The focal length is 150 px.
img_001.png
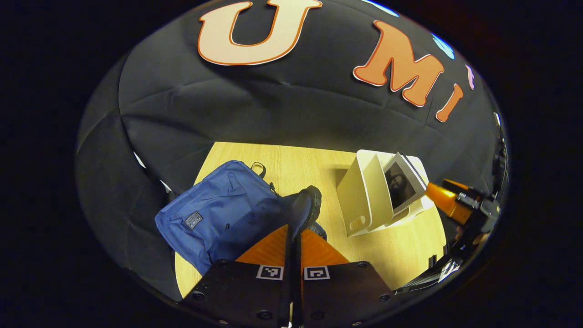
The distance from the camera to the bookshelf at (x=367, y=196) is 13 inches.
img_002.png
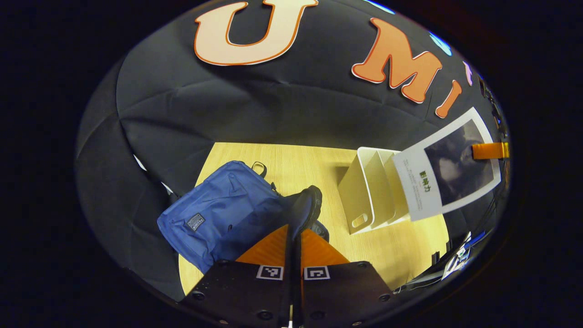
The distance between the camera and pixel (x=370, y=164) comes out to 18 inches.
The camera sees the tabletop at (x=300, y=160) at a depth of 24 inches.
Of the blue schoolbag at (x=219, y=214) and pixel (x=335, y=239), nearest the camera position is the blue schoolbag at (x=219, y=214).
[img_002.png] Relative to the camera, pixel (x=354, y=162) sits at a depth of 16 inches.
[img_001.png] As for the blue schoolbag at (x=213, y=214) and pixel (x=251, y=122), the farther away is pixel (x=251, y=122).
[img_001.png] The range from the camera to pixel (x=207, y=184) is 13 inches.
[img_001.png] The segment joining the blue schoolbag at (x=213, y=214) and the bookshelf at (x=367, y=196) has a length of 15 inches.
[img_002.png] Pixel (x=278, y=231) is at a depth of 5 inches.
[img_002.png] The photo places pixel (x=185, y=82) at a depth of 11 inches.
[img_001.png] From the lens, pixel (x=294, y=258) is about 3 inches away.
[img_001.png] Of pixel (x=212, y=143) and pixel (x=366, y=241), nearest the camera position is pixel (x=366, y=241).
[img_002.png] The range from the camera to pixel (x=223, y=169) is 14 inches.
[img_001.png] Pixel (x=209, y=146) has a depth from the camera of 23 inches.
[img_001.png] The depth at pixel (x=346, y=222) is 17 inches.
